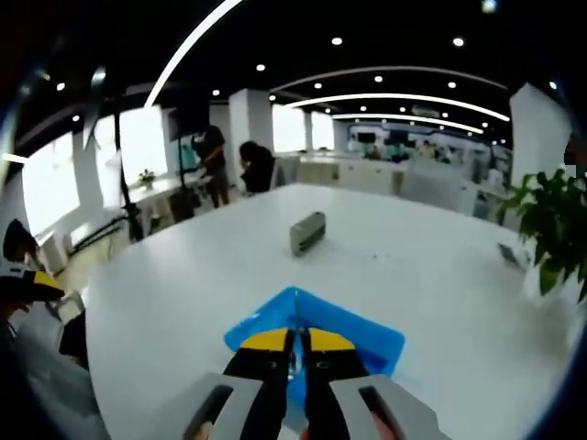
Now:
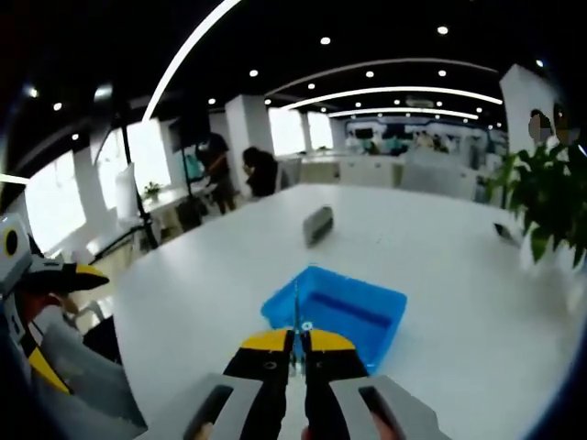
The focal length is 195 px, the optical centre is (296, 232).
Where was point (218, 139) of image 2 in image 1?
[215, 132]
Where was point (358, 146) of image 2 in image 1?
[359, 149]
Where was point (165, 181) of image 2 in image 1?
[161, 170]
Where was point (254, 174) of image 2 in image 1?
[249, 169]
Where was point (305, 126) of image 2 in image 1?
[308, 125]
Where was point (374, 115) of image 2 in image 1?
[378, 120]
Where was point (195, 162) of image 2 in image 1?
[191, 153]
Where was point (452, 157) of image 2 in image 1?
[454, 169]
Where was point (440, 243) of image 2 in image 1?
[442, 263]
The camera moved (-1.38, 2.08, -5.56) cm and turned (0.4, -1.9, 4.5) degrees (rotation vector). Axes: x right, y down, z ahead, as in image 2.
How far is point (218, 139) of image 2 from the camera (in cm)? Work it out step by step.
In image 1: (215, 132)
Lens distortion: too large to triangulate
Depth by eye ~ 222.9 cm
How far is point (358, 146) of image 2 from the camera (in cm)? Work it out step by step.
In image 1: (359, 149)
Lens distortion: too large to triangulate
Depth by eye ~ 502.6 cm
